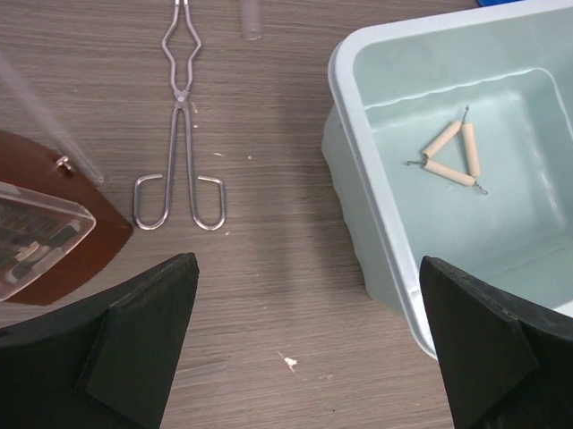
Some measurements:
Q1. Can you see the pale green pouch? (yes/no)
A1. no

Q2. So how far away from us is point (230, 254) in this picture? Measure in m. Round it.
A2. 0.35 m

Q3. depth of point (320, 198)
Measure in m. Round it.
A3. 0.37 m

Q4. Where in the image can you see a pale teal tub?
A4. (343, 117)

